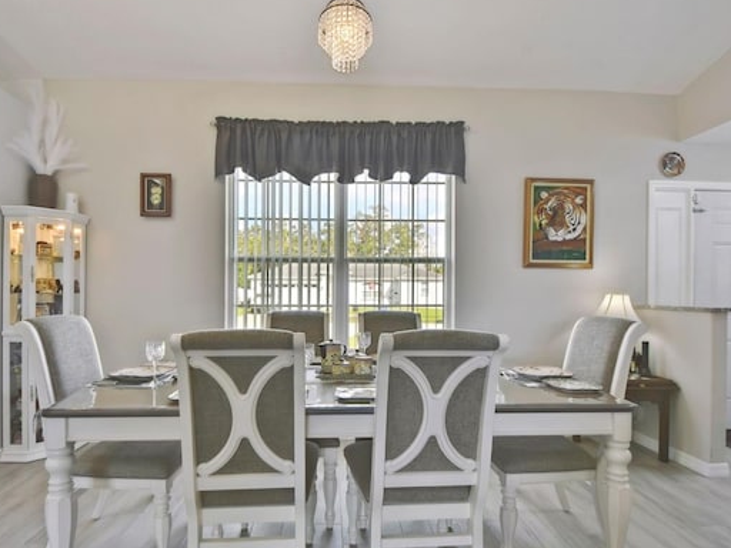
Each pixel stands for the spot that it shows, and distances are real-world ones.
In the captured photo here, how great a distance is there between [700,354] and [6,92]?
5011 mm

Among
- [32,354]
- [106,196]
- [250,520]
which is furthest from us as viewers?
[106,196]

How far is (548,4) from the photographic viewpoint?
3.03 m

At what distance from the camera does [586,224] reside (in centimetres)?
378

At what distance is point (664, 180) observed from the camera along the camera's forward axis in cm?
387

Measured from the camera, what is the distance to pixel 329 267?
3630 mm

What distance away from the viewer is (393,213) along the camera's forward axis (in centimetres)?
369

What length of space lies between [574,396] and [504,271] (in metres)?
1.95

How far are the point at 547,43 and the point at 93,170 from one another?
344 centimetres

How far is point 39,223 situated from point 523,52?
3573 mm

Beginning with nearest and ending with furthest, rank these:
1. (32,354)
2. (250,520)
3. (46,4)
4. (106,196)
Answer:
(250,520)
(32,354)
(46,4)
(106,196)

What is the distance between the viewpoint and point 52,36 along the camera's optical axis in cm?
305

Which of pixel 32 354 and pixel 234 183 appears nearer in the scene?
pixel 32 354

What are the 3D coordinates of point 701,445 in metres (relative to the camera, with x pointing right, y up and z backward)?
(2.14, -1.10, -3.03)

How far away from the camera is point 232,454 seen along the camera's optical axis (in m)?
1.50

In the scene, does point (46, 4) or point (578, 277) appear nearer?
point (46, 4)

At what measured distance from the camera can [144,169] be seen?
11.4 feet

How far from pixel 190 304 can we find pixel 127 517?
1592mm

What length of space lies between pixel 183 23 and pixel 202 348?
2573 millimetres

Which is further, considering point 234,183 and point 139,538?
point 234,183

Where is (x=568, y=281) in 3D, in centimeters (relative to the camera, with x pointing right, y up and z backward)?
(162, -7, -377)

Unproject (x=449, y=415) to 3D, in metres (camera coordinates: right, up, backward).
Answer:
(0.28, -0.48, -1.57)

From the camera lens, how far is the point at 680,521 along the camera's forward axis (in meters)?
2.38
